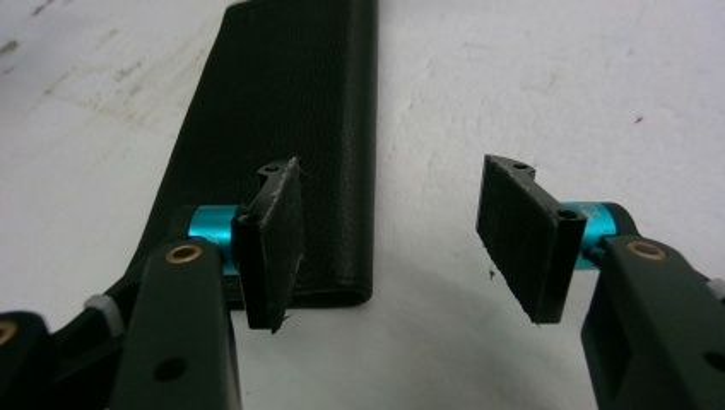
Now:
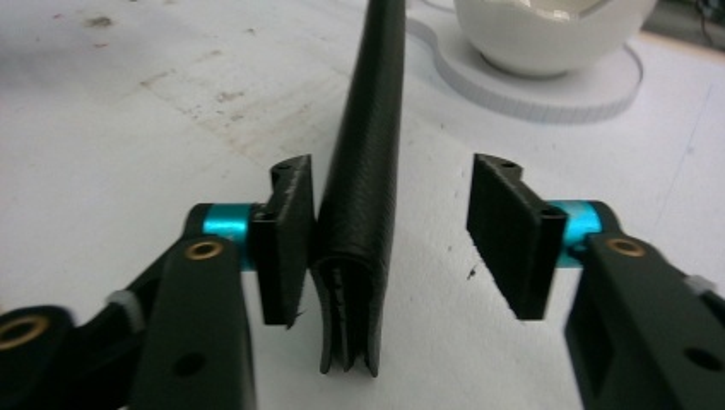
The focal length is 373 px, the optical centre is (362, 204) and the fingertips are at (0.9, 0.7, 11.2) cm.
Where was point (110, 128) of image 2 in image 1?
[19, 148]
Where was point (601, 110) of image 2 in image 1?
out of view
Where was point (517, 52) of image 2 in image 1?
out of view
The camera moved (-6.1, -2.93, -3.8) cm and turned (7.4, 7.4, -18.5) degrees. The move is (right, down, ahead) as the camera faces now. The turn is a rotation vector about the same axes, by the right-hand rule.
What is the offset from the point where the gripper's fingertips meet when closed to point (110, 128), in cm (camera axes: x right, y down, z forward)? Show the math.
Match in image 1: (19, 148)
Lens distortion: small
Corrected for the turn = (19, 148) rotated by (-7.4, -7.4, 18.5) degrees = (-34, 67)
Parallax in x = -34 − 110 = -144 px
Pixels from centre = -34 − 362 = -396 px
Depth = (focal length × move right − pixels from centre × move ahead) / parallax = (373 × (-6.1) − (-396) × (-3.8)) / (-144) = (-2275.3 − 1504.8) / (-144) = -3780.1 / (-144) = 26.3 cm
Right of the camera ≈ -18.0 cm
Down from the camera ≈ -5.4 cm
Offset = (right, down, depth) − fingertips = (-18.0, -5.4, 26.3) − (0.9, 0.7, 11.2) = (-18.9, -6.1, 15.1) cm
Is that point where the fingertips would close? no
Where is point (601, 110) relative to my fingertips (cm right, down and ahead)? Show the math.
Match in image 1: out of view, so can't triangulate
Estimated depth ≈ 26.6 cm
Right of the camera ≈ 17.2 cm
Down from the camera ≈ -6.8 cm
Offset = (right, down, depth) − fingertips = (17.2, -6.8, 26.6) − (0.9, 0.7, 11.2) = (16.3, -7.5, 15.4) cm
Is that point where the fingertips would close? no
